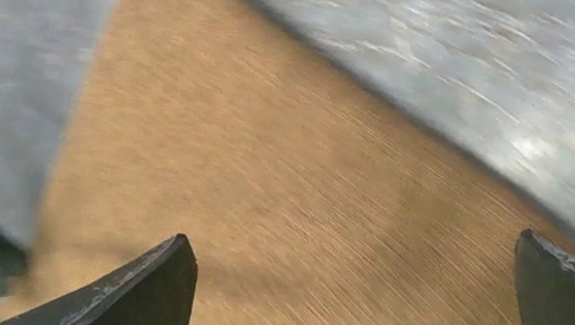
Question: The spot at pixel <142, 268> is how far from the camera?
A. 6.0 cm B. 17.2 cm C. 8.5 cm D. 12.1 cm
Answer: D

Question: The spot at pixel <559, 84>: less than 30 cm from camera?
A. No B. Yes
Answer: B

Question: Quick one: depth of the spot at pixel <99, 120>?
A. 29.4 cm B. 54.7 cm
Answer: A

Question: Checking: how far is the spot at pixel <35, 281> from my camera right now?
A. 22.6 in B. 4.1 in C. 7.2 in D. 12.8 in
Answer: D

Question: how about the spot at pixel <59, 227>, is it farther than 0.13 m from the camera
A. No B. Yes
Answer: B

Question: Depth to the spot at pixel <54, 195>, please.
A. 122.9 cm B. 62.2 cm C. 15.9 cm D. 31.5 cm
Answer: D

